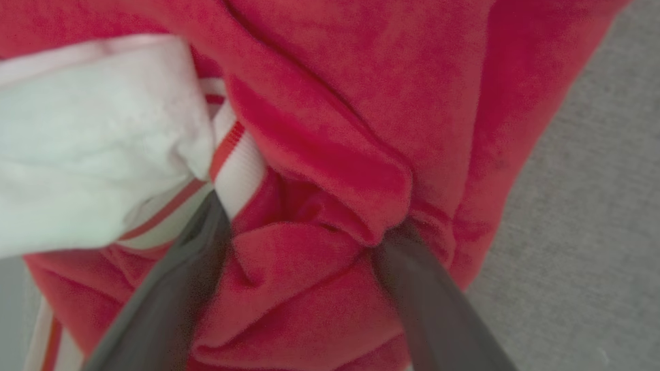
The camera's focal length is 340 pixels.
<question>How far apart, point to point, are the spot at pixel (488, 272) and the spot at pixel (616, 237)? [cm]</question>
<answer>3.5 centimeters.</answer>
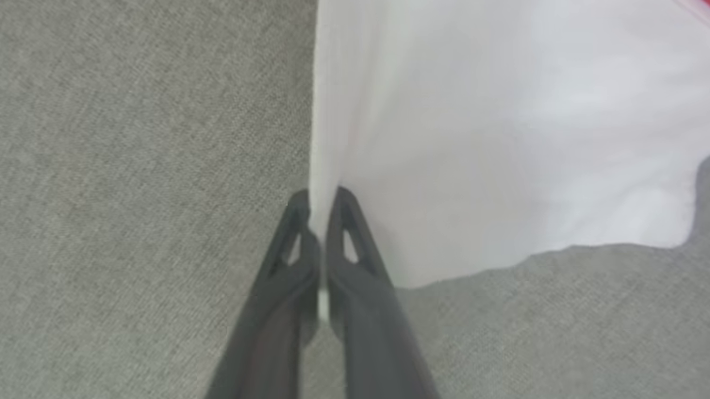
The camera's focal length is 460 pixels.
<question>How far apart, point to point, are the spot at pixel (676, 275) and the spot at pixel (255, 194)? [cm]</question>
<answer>14.7 centimeters.</answer>
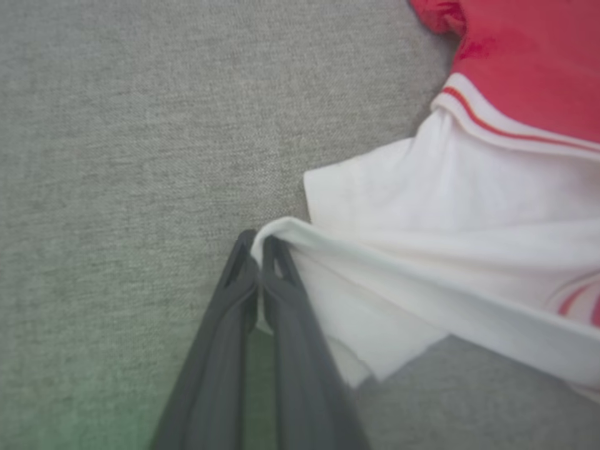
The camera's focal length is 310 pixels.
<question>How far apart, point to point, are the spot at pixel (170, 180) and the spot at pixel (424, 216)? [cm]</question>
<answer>8.4 centimeters.</answer>
